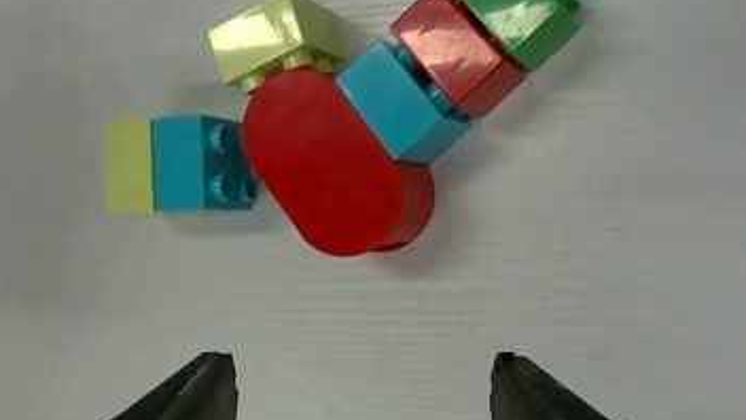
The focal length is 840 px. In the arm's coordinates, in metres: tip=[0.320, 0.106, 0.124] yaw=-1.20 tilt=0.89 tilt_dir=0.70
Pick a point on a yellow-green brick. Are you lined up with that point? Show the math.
Yellow-green brick: pixel (128, 151)
Spot straight below the gripper: (515, 307)
Offset right in the image ≈ -0.125 m
Offset up in the image ≈ 0.052 m
Image right, in the arm's axes = (cos(yaw), sin(yaw)) = (cos(-1.20), sin(-1.20)) = (0.362, -0.932)
Image up, in the arm's axes = (-sin(yaw), cos(yaw)) = (0.932, 0.362)
Move = offset right · image right + offset up · image up = -0.125 · (0.362, -0.932) + 0.052 · (0.932, 0.362) = (0.003, 0.135) m
Goal = tip + move = (0.320, 0.106) + (0.003, 0.135) = (0.323, 0.241) m
Distance to move = √(0.003² + 0.135²) = 0.135 m
Lined up (within 0.02 m)? 0.135 ≥ 0.02, so no
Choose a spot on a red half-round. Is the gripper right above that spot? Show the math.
Red half-round: pixel (354, 200)
Spot straight below the gripper: (515, 307)
Offset right in the image ≈ -0.042 m
Offset up in the image ≈ 0.033 m
Image right, in the arm's axes = (cos(yaw), sin(yaw)) = (cos(-1.20), sin(-1.20)) = (0.362, -0.932)
Image up, in the arm's axes = (-sin(yaw), cos(yaw)) = (0.932, 0.362)
Move = offset right · image right + offset up · image up = -0.042 · (0.362, -0.932) + 0.033 · (0.932, 0.362) = (0.016, 0.051) m
Goal = tip + move = (0.320, 0.106) + (0.016, 0.051) = (0.336, 0.157) m
Distance to move = √(0.016² + 0.051²) = 0.053 m
Lined up (within 0.02 m)? 0.053 ≥ 0.02, so no
